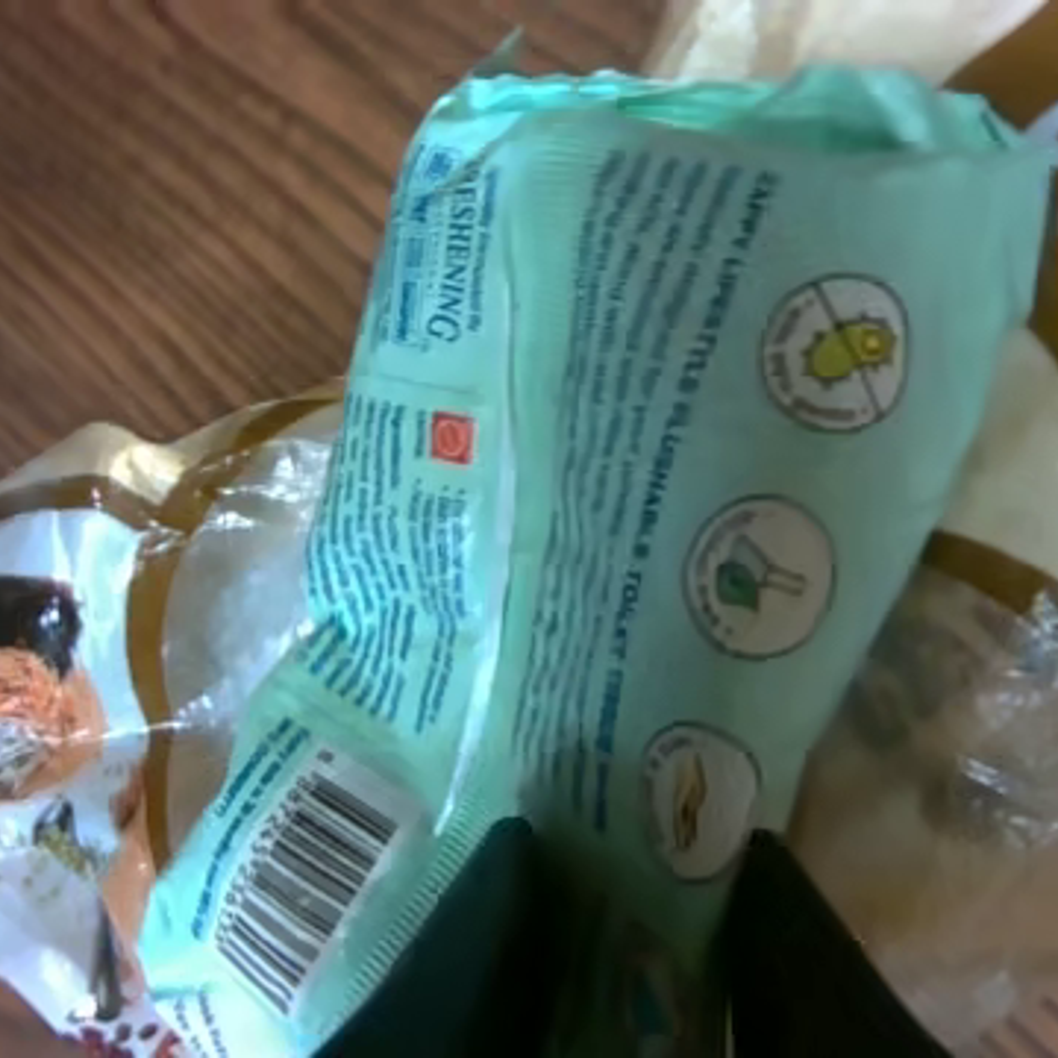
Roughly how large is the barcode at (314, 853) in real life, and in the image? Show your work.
Physical size ≈ 2.7 cm
Endpoints: (242, 975), (364, 771)
Size in the image = √((364 - 242)² + (975 - 771)²) = 238 px
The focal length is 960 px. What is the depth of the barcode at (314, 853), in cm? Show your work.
Distance from the camera = focal length · physical size / size in the image = 960 · 2.7 / 238 = 10.9 cm
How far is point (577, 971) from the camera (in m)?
0.087
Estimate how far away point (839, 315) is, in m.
0.081
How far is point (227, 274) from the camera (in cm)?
14.9
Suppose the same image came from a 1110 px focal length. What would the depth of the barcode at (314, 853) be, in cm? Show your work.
Distance from the camera = focal length · physical size / size in the image = 1110 · 2.7 / 238 = 12.6 cm
